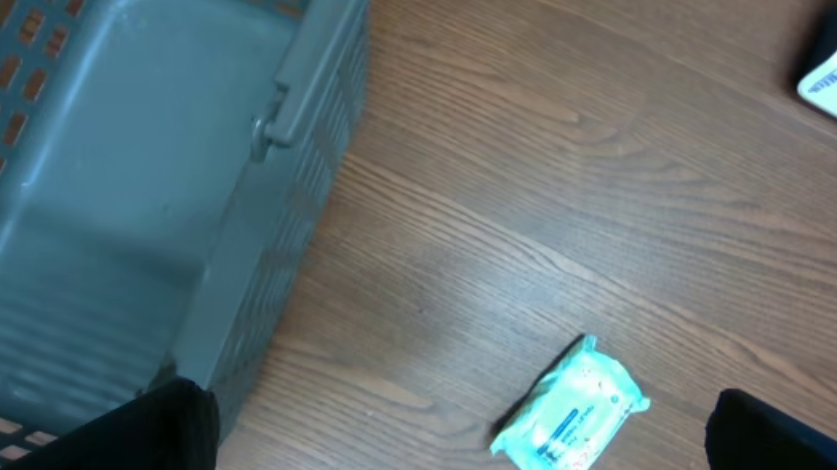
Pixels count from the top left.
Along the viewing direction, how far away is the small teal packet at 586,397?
Roughly 16.7 inches.

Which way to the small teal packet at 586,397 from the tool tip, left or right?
Right.

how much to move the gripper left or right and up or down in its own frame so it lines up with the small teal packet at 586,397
4.1 inches right, 9.4 inches down.

